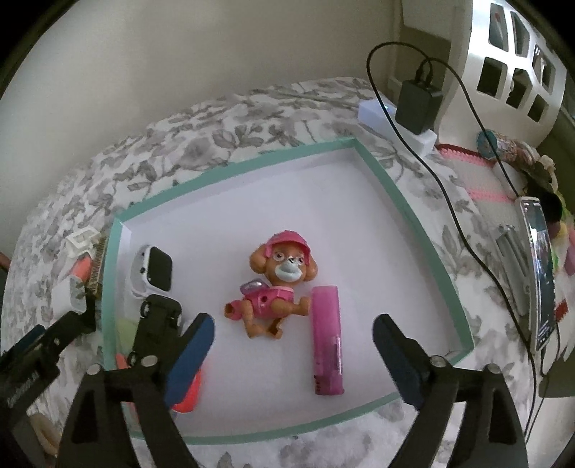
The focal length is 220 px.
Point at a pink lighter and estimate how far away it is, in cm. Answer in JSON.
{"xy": [324, 307], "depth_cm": 15.5}
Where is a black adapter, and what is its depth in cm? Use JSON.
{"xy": [420, 99], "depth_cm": 17.5}
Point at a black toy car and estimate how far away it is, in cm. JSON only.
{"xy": [160, 322], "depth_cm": 14.0}
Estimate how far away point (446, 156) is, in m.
0.247
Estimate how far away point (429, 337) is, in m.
0.143
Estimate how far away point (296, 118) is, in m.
0.285
